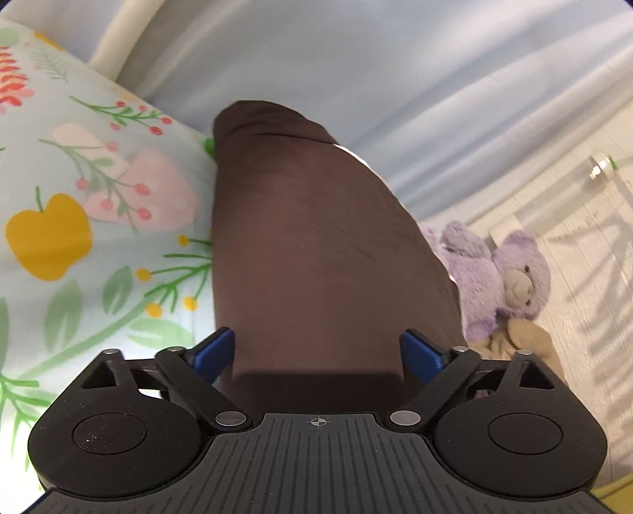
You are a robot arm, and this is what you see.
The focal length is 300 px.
Question: Work out how far the beige cloth at column 522, row 340 is from the camera's viewpoint.
Answer: 51 centimetres

Question: Work out how far the floral bed sheet at column 79, row 245 is from the camera's viewpoint.
Answer: 14 centimetres

Question: Work out how far the pale blue curtain at column 396, row 79 is from the camera's viewpoint.
Answer: 41 centimetres

Question: Work out how far the surface at column 390, row 155 is from the camera's viewpoint.
Answer: 54 centimetres

